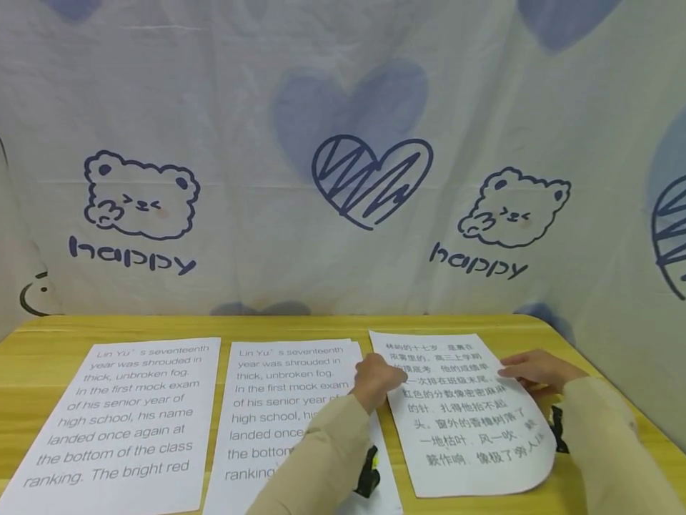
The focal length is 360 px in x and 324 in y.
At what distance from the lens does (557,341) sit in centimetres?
71.7

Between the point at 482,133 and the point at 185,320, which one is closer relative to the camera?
the point at 482,133

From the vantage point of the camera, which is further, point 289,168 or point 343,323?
point 343,323

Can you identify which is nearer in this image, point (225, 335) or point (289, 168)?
point (289, 168)

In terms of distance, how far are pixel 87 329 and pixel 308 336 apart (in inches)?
15.74

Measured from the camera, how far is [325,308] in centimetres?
70.8

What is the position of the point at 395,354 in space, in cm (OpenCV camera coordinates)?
(9.0, 18.6, 63.1)

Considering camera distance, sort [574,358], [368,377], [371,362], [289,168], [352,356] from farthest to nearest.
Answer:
[574,358], [352,356], [289,168], [371,362], [368,377]

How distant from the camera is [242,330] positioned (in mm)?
653

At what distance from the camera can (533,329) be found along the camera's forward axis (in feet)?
2.432

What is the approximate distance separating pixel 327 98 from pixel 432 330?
0.484m

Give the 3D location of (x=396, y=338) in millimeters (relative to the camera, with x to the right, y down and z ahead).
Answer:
(96, 164, 668)

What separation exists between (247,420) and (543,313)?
646 millimetres

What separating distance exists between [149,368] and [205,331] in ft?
0.384

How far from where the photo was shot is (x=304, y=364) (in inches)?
23.09

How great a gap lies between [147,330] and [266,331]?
0.718 feet

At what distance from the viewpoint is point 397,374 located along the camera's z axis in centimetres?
48.8

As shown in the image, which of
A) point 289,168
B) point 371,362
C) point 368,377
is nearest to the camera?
point 368,377

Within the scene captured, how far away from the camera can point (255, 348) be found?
608 millimetres

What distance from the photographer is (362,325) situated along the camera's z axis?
695 millimetres

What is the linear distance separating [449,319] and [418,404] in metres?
0.249

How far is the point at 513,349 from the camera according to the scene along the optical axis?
681mm

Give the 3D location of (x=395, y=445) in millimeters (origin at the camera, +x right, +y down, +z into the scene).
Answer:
(66, 267, 467)
